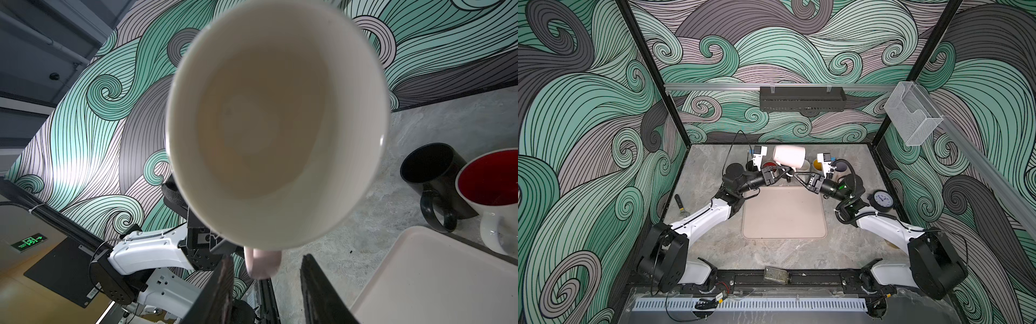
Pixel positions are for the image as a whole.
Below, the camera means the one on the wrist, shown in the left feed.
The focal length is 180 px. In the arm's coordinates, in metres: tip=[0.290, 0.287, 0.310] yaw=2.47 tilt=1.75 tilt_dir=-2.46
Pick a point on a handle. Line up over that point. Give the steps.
Handle: pixel (261, 263)
Where the gripper would land: (263, 263)
Error right in the image ~ 0.001 m
Error up in the image ~ -0.003 m
Image right, in the arm's axes = (cos(yaw), sin(yaw)) = (cos(2.47), sin(2.47)) = (-0.783, 0.622)
Image up, in the arm's axes = (-sin(yaw), cos(yaw)) = (-0.622, -0.783)
Move = error right * image right + error up * image up = 0.001 * (-0.783, 0.622) + (-0.003) * (-0.622, -0.783) = (0.001, 0.003) m
New position = tip + move = (0.290, 0.287) + (0.001, 0.003) = (0.291, 0.290) m
Distance to move = sqrt(0.001**2 + 0.003**2) = 0.003 m
Lined up before moving (within 0.02 m)? 0.003 < 0.02, so yes
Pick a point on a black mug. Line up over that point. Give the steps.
Black mug: pixel (429, 165)
Where the gripper would land: (263, 263)
Error right in the image ~ 0.197 m
Error up in the image ~ 0.246 m
Image right, in the arm's axes = (cos(yaw), sin(yaw)) = (cos(2.47), sin(2.47)) = (-0.783, 0.622)
Image up, in the arm's axes = (-sin(yaw), cos(yaw)) = (-0.622, -0.783)
Move = error right * image right + error up * image up = 0.197 * (-0.783, 0.622) + 0.246 * (-0.622, -0.783) = (-0.307, -0.070) m
New position = tip + move = (0.290, 0.287) + (-0.307, -0.070) = (-0.017, 0.217) m
Distance to move = sqrt((-0.307)**2 + (-0.070)**2) = 0.315 m
Lined up before moving (within 0.02 m)? 0.315 >= 0.02, so no
